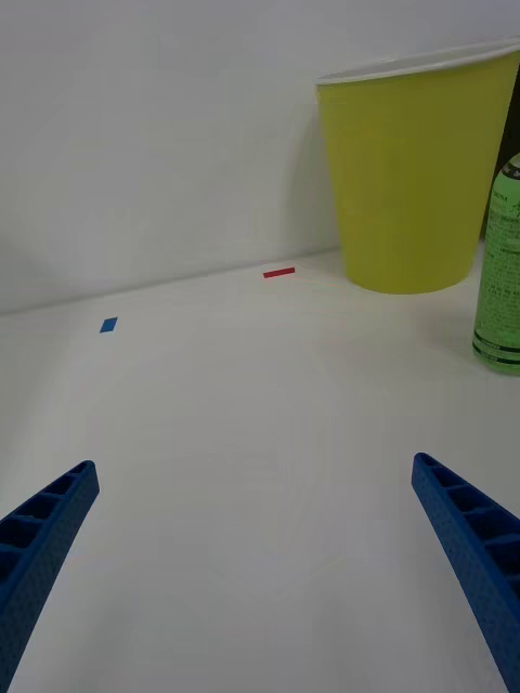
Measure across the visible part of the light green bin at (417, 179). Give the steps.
Physical size ≈ 27.6 cm
Opposite edges: (415, 58), (455, 283)
Size in pixels = sqrt((455 - 415)^2 + (283 - 58)^2) = 229 px
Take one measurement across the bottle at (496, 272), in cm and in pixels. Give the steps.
Physical size ≈ 15.6 cm
Opposite edges: (496, 177), (496, 369)
Size in pixels = 369 - 177 = 192 px
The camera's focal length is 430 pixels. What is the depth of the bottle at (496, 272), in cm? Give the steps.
Depth = focal length * physical size / size in pixels = 430 * 15.6 / 192 = 34.9 cm
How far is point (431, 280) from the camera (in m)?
0.488
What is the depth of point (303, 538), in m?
0.259
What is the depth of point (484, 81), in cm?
36.6
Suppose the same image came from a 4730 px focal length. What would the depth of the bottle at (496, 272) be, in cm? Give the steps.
Depth = focal length * physical size / size in pixels = 4730 * 15.6 / 192 = 384.3 cm
